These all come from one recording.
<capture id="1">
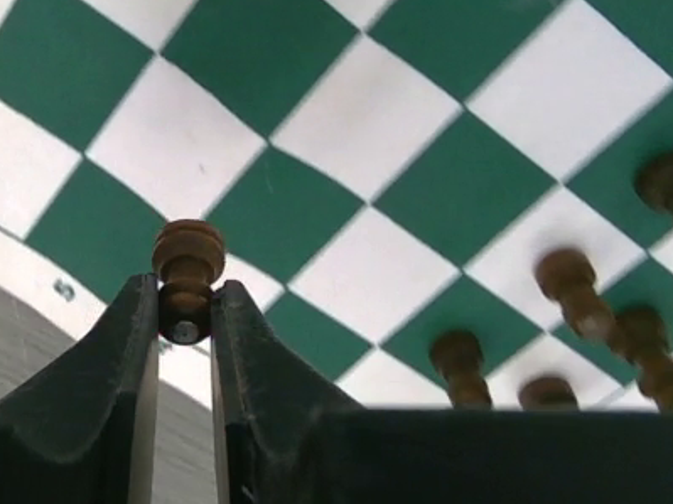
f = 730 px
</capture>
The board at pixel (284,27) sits 180 mm from the camera.
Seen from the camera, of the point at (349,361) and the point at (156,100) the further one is the point at (349,361).
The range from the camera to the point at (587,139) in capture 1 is 207 mm.
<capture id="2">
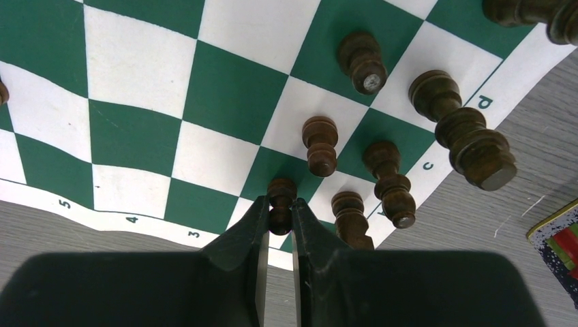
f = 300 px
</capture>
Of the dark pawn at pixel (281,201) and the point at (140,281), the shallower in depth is the point at (140,281).
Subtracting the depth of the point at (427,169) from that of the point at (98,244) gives 49 mm.
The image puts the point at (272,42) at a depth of 109 mm.
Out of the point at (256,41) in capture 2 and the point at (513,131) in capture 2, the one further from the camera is the point at (513,131) in capture 2.
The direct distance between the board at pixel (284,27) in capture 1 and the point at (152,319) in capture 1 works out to 93 mm.
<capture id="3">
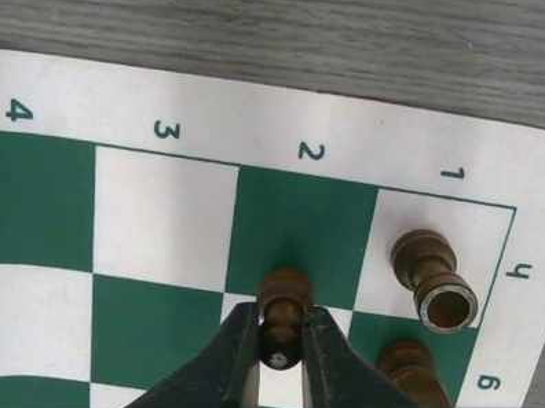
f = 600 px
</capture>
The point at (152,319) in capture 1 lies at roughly 118 mm from the camera.
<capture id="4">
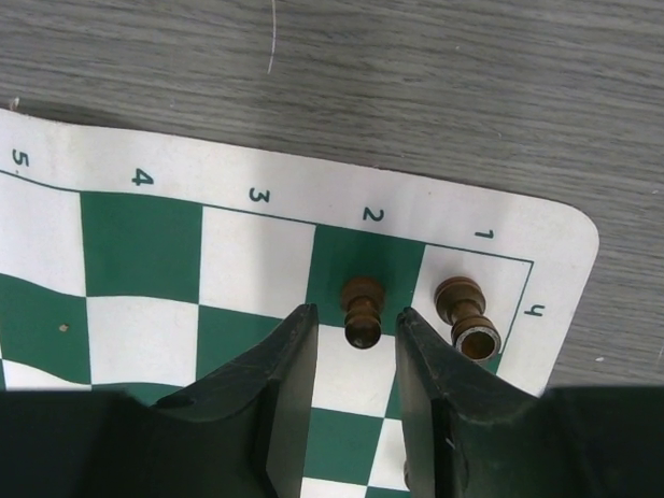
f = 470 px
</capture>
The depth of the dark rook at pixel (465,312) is 143 mm.
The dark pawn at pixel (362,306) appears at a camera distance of 147 mm.
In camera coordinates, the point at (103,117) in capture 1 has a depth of 188 mm.
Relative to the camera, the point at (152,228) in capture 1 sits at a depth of 208 mm.
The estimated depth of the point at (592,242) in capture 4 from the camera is 150 mm.
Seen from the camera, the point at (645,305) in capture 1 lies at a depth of 240 mm.
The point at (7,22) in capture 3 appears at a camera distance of 148 mm.
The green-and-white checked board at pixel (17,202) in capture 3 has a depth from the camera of 160 mm.
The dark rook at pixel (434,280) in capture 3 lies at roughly 134 mm from the camera.
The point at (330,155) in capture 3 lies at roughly 154 mm from the camera.
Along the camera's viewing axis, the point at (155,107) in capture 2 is 127 mm out.
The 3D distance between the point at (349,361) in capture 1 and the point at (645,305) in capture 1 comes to 89 mm.
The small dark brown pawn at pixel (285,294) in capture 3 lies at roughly 152 mm from the camera.
